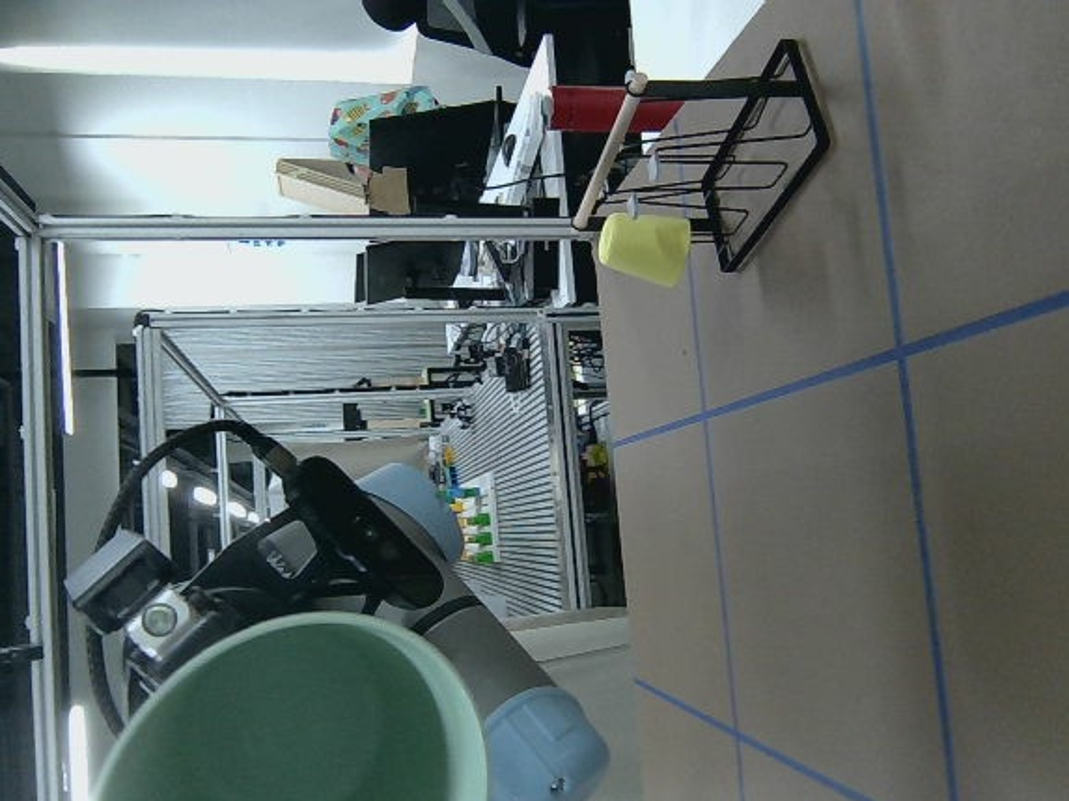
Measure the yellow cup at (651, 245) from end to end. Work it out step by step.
True size ≈ 9.4 cm
Opposite edges: (603, 231), (687, 256)
Size in pixels = √((687 - 603)² + (256 - 231)²) = 88 px
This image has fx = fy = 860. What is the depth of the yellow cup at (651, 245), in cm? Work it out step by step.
Depth = focal length · true size / size in pixels = 860 · 9.4 / 88 = 91.9 cm
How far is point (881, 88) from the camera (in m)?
0.712
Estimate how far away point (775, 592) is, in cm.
95.3
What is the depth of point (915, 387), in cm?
69.4
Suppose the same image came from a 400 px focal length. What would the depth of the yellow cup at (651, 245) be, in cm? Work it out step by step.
Depth = focal length · true size / size in pixels = 400 · 9.4 / 88 = 42.7 cm
